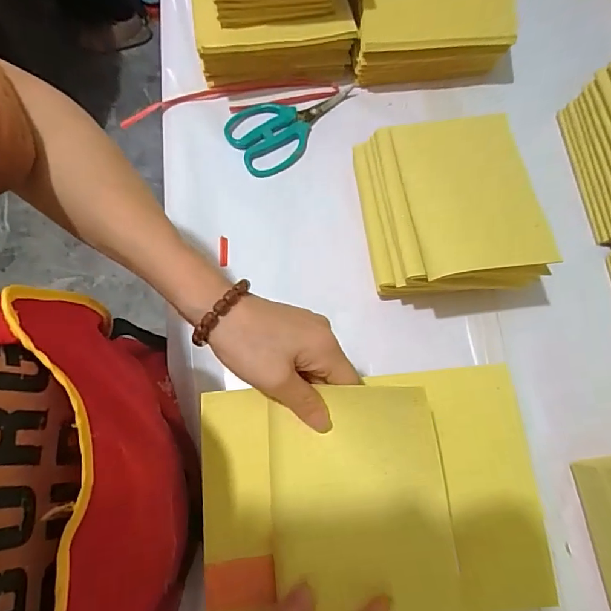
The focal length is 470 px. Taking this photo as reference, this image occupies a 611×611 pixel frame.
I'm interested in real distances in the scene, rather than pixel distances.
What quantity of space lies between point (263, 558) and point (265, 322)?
6.08 inches

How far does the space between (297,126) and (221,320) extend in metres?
0.33

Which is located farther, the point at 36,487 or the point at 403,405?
the point at 403,405

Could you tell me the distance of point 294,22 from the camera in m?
0.49

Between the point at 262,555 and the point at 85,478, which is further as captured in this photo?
the point at 262,555

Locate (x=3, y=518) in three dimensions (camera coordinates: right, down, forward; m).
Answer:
(-0.106, 0.075, 0.166)

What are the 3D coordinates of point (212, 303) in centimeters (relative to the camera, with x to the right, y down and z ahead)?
(-5.5, -0.1, 27.9)

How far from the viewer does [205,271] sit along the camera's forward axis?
0.29 metres

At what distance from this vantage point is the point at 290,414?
316 millimetres

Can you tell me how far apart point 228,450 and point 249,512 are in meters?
0.04

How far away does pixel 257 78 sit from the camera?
0.54 meters

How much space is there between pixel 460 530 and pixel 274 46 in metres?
0.48

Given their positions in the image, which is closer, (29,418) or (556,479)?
(29,418)

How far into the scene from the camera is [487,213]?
391 mm

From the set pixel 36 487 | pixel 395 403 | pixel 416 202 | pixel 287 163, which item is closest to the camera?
pixel 36 487

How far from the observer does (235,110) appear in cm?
53.9

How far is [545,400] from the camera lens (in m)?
0.47

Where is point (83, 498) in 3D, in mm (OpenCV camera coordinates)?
(-86, 74, 181)

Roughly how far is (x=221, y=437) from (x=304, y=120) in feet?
1.20

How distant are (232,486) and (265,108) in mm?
403

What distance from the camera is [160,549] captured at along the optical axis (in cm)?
26.4

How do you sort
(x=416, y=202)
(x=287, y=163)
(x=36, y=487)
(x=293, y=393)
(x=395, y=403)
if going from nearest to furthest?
1. (x=36, y=487)
2. (x=293, y=393)
3. (x=395, y=403)
4. (x=416, y=202)
5. (x=287, y=163)

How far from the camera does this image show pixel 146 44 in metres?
1.73
